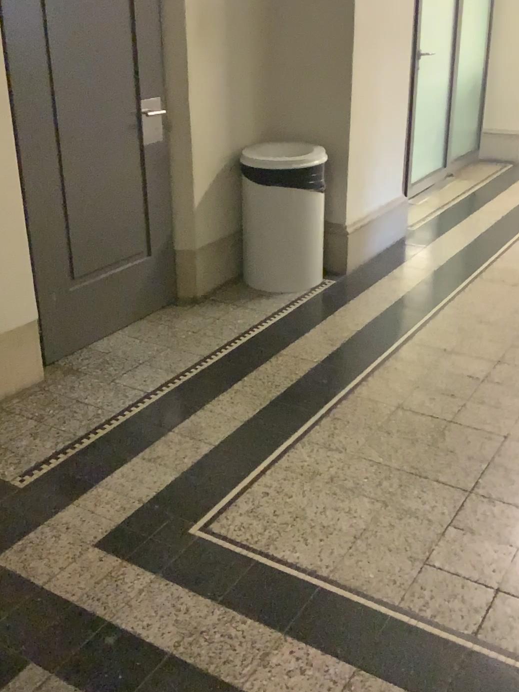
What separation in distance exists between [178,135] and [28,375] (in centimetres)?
142

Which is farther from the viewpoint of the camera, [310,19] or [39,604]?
[310,19]

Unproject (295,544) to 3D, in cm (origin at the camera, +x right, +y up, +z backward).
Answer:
(10, -58, -235)

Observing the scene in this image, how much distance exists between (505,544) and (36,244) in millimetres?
2059

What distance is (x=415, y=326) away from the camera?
3.80 metres

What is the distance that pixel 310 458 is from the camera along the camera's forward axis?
9.12ft

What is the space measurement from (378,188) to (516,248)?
35.2 inches

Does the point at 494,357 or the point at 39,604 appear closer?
the point at 39,604

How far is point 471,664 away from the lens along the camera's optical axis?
194cm

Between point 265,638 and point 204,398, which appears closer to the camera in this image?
point 265,638

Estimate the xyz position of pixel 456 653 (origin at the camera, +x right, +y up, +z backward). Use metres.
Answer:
(0.47, -0.74, -1.97)

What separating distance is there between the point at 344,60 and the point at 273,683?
10.5 ft

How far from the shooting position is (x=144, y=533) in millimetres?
2392

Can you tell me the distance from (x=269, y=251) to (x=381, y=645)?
8.46ft

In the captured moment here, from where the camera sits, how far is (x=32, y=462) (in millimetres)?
2736

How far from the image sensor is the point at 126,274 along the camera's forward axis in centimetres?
380

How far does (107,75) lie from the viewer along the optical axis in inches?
133

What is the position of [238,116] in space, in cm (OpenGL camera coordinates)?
(-11, 123, -422)

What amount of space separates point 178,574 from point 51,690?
0.48 metres

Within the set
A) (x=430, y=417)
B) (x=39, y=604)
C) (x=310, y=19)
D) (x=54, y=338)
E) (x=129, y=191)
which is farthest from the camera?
(x=310, y=19)

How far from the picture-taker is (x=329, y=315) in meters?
3.97

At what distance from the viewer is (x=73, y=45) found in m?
3.17

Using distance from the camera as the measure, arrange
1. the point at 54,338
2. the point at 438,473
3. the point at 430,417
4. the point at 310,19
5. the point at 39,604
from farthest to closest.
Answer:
the point at 310,19 > the point at 54,338 > the point at 430,417 > the point at 438,473 > the point at 39,604
